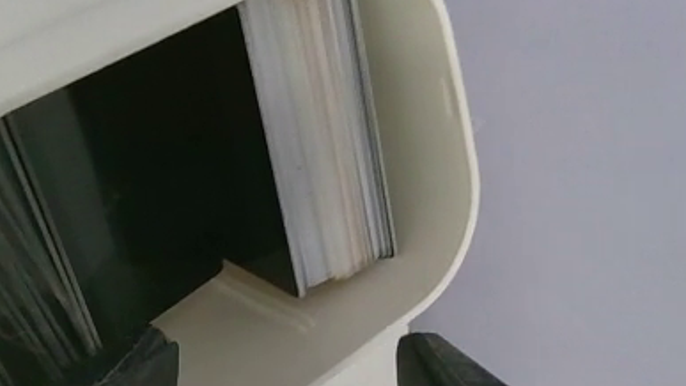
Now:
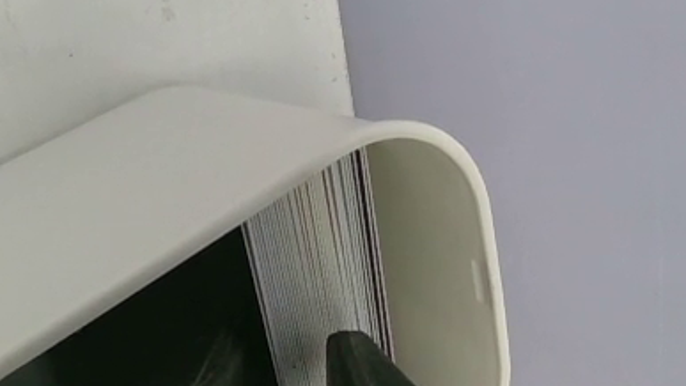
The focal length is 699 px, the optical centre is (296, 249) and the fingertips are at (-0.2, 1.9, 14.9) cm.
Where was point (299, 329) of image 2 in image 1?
[301, 131]
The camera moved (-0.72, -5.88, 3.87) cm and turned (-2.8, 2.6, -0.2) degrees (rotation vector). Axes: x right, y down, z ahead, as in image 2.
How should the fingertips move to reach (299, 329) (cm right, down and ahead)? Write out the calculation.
In image 1: (301, 131)
Lens distortion: small
Corrected for the turn = (301, 131) rotated by (2.8, -2.6, 0.2) degrees = (270, 95)
Parallax in y = 95 − 329 = -234 px
Pixels from centre = 95 − 249 = -154 px
Depth = (focal length × move down − pixels from centre × move ahead) / parallax = (699 × (-5.88) − (-154) × 3.87) / (-234) = (-4110.12 − (-595.98)) / (-234) = -3514.14 / (-234) = 15.0 cm
Right of the camera = (x − centre x) × depth / focal length = (299 − 296) × 15.0 / 699 = 0.1 cm
Down from the camera = (y − centre y) × depth / focal length = (329 − 249) × 15.0 / 699 = 1.7 cm
Offset = (right, down, depth) − fingertips = (0.1, 1.7, 15.0) − (-0.2, 1.9, 14.9) = (0.3, -0.2, 0.1) cm
Between the fingers? yes
